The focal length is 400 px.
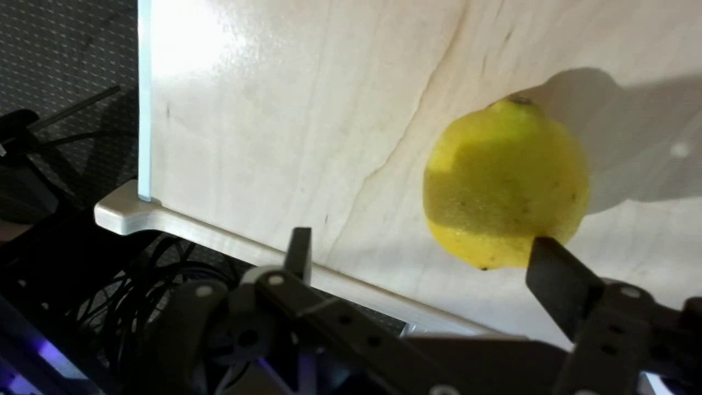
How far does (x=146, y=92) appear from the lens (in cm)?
23.5

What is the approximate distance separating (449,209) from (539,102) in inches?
2.98

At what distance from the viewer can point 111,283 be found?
467mm

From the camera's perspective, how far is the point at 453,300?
0.876 feet

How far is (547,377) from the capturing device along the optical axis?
0.085 metres

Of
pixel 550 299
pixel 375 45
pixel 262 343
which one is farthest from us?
pixel 375 45

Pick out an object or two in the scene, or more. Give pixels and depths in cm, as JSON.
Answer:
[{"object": "lemon", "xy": [504, 181], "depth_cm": 15.7}]

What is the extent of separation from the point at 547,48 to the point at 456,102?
0.046m

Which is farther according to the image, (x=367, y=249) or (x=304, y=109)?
(x=367, y=249)

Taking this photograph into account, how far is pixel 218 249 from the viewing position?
282 millimetres

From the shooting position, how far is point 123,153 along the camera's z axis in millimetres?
1171

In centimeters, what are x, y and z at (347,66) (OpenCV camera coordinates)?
(-0.2, -6.8, 20.5)

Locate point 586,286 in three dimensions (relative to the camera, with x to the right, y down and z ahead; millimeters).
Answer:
(74, 27, 126)

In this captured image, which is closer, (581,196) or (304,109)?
(581,196)

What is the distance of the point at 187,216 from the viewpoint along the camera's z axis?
277 millimetres

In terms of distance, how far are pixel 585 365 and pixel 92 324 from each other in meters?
0.463

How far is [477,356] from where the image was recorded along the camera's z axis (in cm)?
9.1
